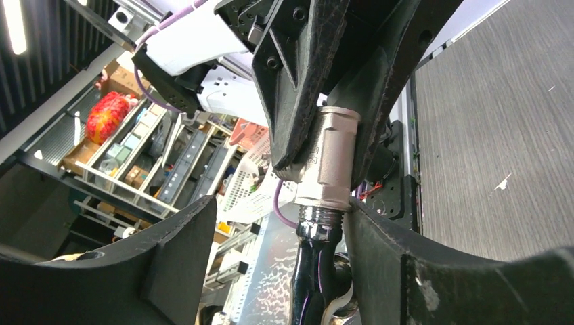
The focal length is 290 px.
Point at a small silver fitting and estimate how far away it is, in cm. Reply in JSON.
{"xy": [323, 189], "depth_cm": 11.4}
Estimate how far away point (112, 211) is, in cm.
392.4
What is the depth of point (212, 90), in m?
0.44
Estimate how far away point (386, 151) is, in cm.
46.7
